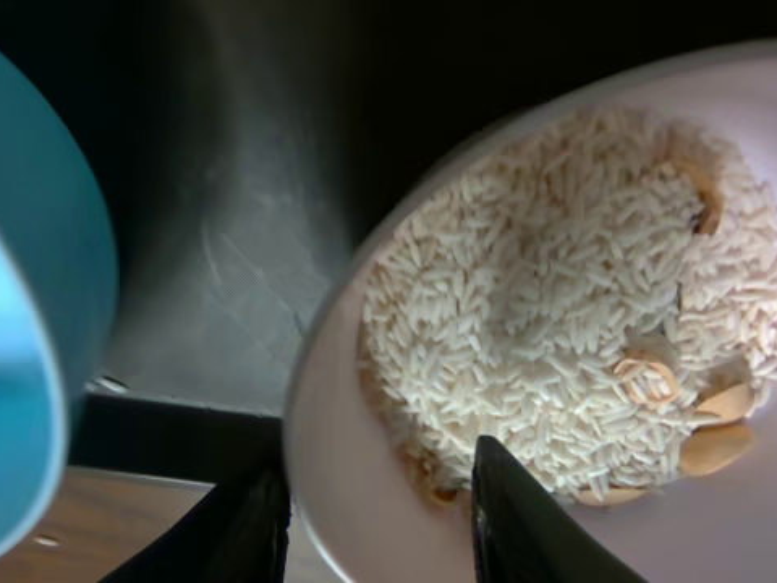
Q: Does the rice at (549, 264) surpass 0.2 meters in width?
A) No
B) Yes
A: A
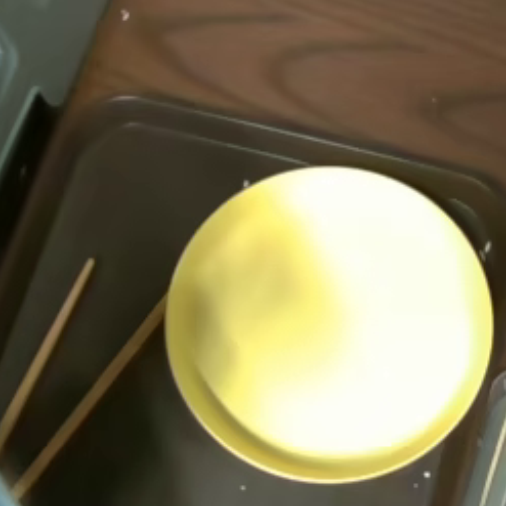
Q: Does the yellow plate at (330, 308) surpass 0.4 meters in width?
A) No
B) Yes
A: A
